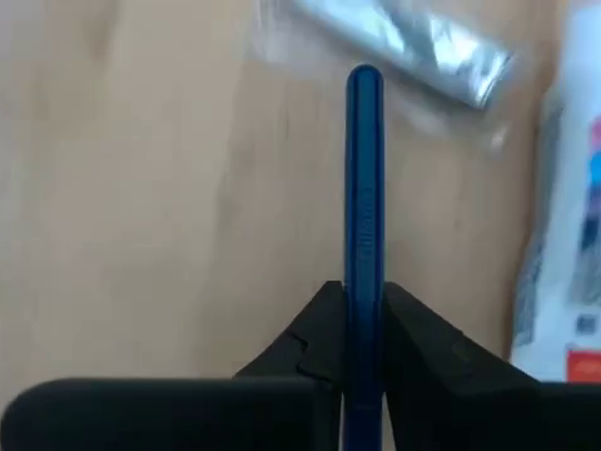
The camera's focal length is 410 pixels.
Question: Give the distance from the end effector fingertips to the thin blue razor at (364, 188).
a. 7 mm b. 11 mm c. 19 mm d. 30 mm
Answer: d

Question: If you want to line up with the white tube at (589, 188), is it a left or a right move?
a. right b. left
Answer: a

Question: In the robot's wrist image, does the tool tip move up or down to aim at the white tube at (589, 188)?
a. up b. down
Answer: a

